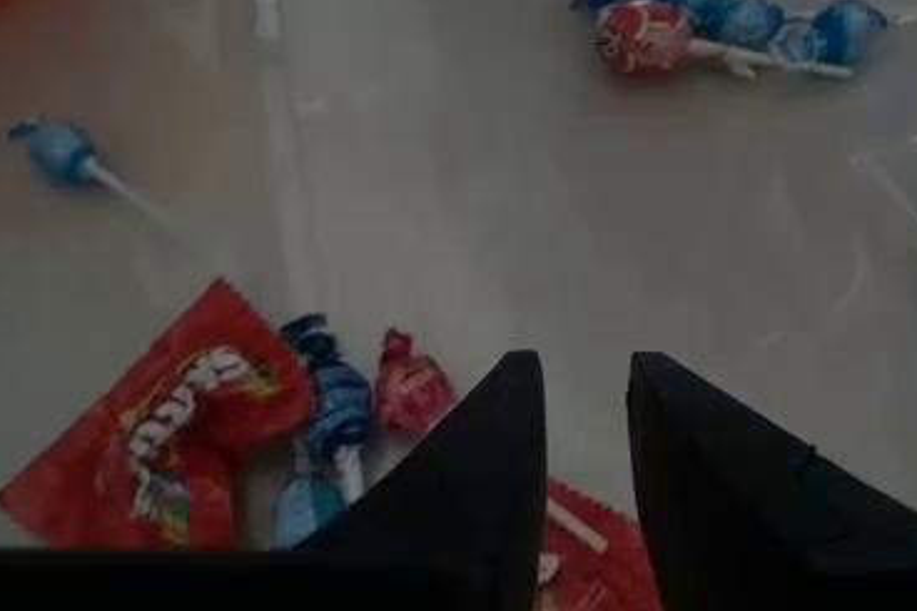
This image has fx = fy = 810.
Between the red packet at pixel (123, 487) and the small red candy at pixel (644, 31), the greater distance from the camera belongs to the small red candy.
A gripper closing on the small red candy at pixel (644, 31) needs an opening of about 3.1 centimeters.
